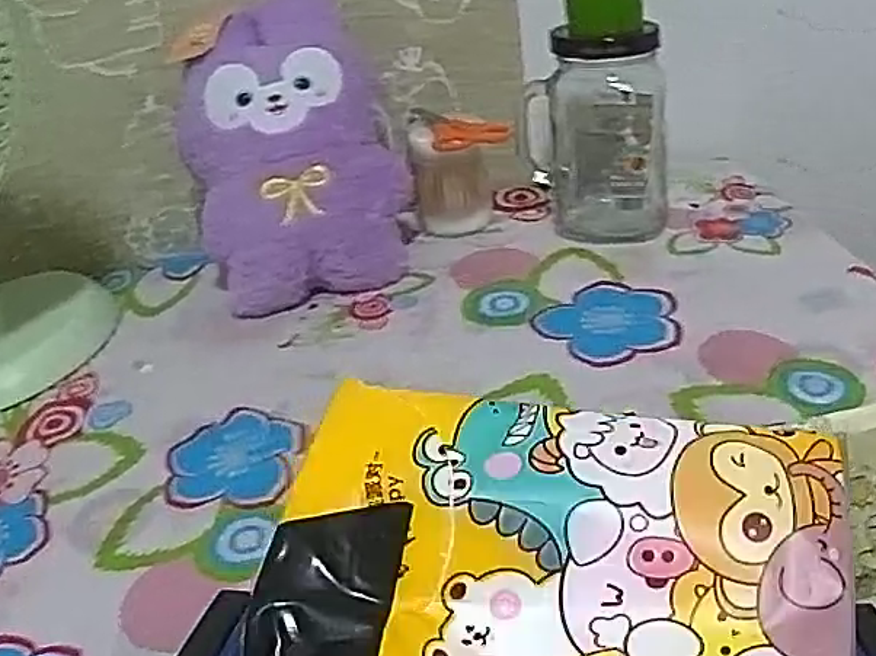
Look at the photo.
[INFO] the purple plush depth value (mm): 535
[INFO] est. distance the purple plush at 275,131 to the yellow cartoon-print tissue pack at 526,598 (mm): 493
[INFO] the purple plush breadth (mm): 121
